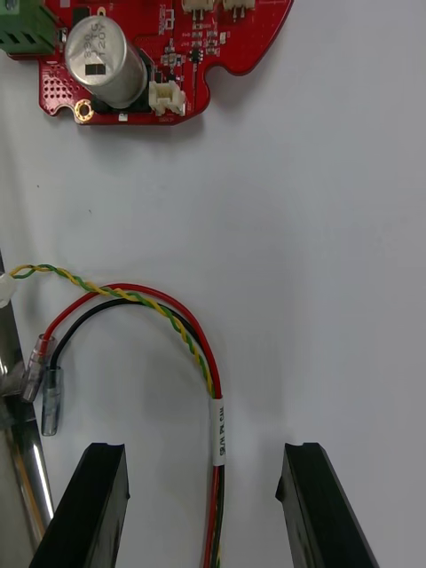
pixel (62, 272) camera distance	11 cm
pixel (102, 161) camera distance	11 cm
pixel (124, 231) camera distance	11 cm
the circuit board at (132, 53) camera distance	8 cm
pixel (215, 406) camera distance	12 cm
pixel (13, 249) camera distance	11 cm
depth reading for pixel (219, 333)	12 cm
